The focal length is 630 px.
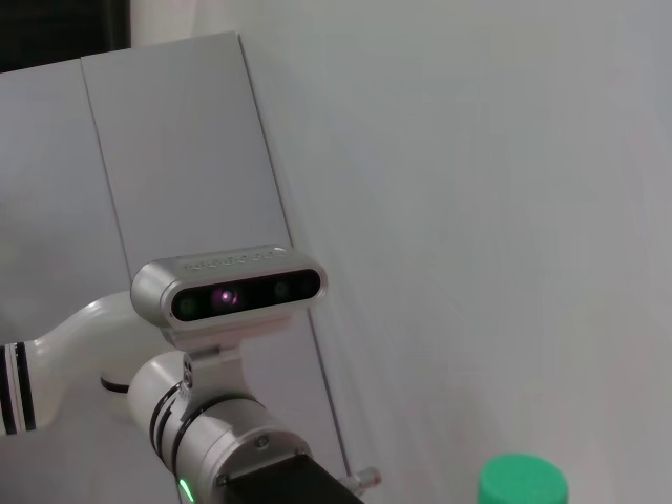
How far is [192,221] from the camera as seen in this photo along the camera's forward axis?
92.4cm

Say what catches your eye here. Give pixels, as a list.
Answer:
- cap (522,483)

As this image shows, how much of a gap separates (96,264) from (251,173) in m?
0.25

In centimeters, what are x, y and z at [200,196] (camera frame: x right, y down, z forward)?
(-20.9, -8.3, 93.1)

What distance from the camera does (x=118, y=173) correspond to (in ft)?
3.00

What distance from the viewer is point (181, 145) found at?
3.068 ft

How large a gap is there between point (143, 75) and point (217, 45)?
0.12 metres

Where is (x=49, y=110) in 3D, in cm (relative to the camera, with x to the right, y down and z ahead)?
(-41.5, -20.2, 90.9)

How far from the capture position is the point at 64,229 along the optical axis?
88.9 centimetres

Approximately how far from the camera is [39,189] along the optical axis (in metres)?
0.89

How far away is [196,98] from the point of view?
3.117ft

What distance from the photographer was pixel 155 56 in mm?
947

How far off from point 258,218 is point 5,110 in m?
0.38

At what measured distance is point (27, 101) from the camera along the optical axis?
2.971ft

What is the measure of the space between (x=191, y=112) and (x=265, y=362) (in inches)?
15.12
